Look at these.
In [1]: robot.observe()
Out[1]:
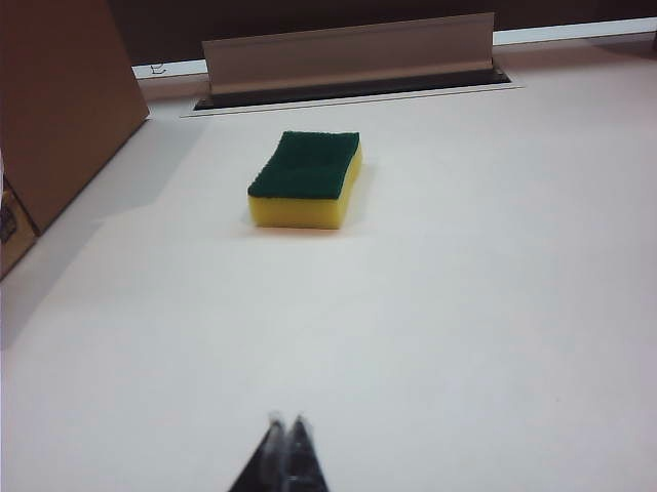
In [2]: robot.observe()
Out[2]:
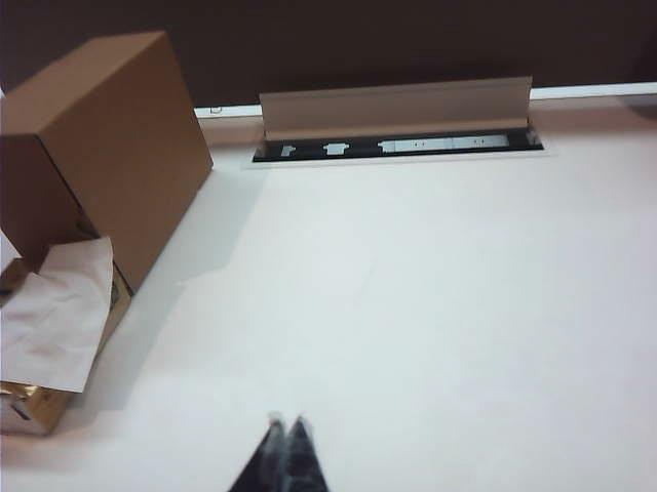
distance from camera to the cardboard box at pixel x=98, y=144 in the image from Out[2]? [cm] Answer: 40 cm
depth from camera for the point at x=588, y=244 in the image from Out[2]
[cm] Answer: 45 cm
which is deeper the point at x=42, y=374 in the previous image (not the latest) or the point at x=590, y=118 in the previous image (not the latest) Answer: The point at x=590, y=118 in the previous image (not the latest)
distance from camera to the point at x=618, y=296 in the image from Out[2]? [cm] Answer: 40 cm
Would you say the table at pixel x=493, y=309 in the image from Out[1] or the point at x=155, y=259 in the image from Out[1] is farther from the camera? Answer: The point at x=155, y=259 in the image from Out[1]
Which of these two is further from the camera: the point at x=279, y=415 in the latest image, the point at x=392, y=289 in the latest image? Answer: The point at x=392, y=289 in the latest image
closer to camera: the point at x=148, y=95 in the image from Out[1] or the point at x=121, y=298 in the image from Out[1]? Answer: The point at x=121, y=298 in the image from Out[1]
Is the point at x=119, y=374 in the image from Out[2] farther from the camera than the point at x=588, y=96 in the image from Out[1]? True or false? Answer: False
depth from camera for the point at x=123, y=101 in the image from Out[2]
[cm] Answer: 43 cm
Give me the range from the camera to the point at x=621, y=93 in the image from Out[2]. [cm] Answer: 67 cm
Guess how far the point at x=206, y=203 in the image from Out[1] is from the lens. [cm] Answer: 40 cm
